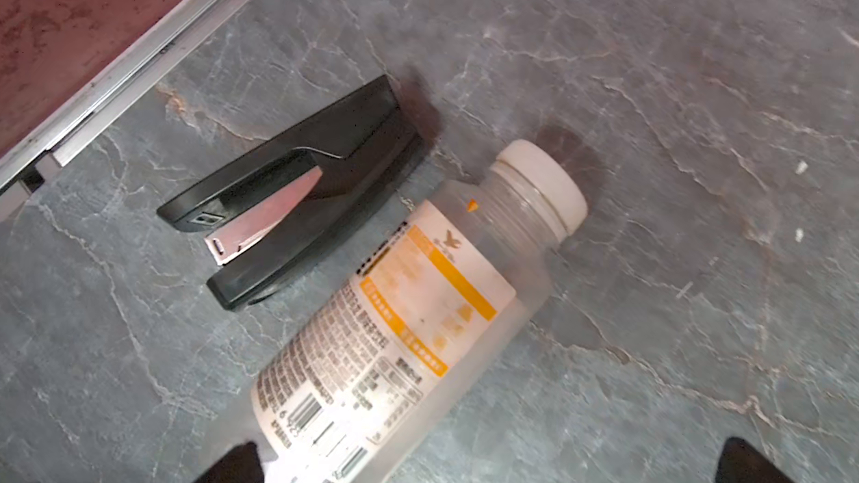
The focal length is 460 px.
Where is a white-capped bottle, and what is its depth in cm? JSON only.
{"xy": [400, 342], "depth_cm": 14.5}
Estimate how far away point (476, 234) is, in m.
0.155
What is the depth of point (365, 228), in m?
0.208
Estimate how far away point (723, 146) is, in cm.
21.4
